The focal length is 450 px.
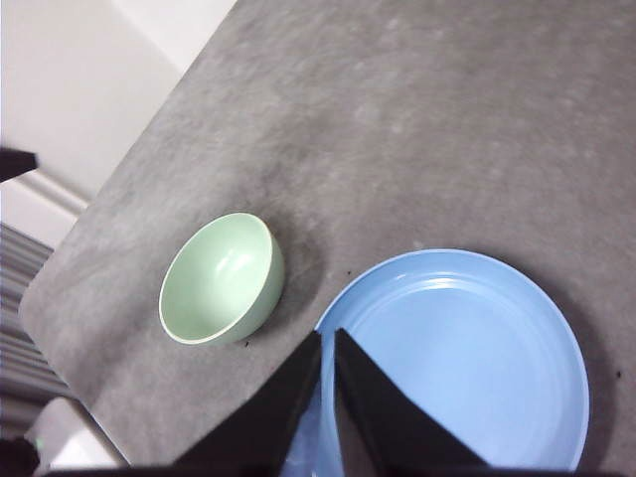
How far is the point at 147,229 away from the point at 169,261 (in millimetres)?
93

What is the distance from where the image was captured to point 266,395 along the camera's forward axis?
0.284ft

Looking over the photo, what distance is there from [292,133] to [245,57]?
254 mm

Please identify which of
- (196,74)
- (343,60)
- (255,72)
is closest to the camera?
(343,60)

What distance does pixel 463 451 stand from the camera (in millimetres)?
69

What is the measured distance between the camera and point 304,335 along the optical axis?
0.41 meters

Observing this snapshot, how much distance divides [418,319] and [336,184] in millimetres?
190

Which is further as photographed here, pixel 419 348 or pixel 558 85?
pixel 558 85

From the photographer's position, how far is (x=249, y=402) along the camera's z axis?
0.08 metres

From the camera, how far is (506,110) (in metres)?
0.41

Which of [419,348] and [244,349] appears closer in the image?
[419,348]

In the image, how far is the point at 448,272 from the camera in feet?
1.14

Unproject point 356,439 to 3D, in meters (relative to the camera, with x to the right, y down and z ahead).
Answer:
(0.006, 0.039, 0.086)

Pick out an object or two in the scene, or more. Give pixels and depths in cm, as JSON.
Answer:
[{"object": "bowl", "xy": [221, 277], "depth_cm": 48.7}]

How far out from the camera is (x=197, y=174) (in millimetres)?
638

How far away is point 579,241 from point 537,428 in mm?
134

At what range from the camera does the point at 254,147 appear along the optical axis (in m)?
0.60

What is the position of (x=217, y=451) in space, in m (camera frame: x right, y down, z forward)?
(-0.017, 0.033, 0.069)
